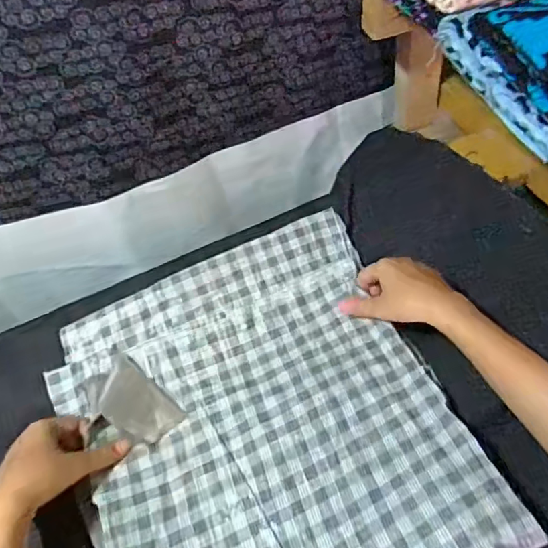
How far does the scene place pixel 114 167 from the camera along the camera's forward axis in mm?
713

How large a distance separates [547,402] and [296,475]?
0.21 m

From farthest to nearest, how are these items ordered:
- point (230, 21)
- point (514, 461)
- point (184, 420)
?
point (230, 21), point (184, 420), point (514, 461)

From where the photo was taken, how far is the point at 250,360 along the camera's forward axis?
563 mm

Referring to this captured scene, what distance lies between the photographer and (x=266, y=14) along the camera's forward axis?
0.64 metres

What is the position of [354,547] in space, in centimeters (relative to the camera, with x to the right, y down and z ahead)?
(6.6, 20.6, 43.6)

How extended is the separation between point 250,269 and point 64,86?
0.994 ft

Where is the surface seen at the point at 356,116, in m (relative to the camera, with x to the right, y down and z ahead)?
(0.141, -0.268, 0.844)

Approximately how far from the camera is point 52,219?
0.78m

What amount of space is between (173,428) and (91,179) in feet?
1.18

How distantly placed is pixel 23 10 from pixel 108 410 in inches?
16.03

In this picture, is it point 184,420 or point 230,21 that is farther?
point 230,21

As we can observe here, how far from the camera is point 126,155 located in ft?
2.31

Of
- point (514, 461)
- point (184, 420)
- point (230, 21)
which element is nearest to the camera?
point (514, 461)

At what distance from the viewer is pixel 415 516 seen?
0.43 meters

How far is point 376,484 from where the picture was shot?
0.46 m

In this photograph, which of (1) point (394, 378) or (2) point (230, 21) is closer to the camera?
(1) point (394, 378)

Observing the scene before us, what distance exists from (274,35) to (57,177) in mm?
338

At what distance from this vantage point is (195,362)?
0.56 meters

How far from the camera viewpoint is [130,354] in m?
0.56

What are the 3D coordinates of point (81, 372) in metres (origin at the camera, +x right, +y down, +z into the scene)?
(-0.189, 0.092, 0.567)

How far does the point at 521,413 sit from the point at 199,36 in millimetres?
537
